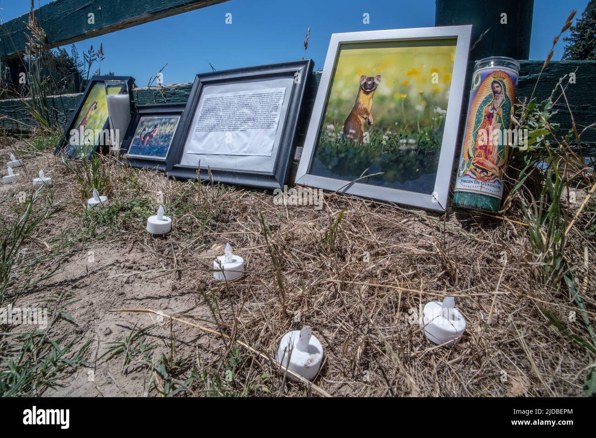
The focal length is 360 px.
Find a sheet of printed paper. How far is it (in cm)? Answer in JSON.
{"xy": [236, 123], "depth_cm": 59.0}
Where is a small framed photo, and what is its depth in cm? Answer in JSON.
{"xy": [387, 115], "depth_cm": 49.0}
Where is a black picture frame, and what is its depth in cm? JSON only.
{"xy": [284, 138], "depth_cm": 53.2}
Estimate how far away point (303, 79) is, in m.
0.546
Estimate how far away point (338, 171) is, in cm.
50.4
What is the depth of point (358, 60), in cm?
52.5
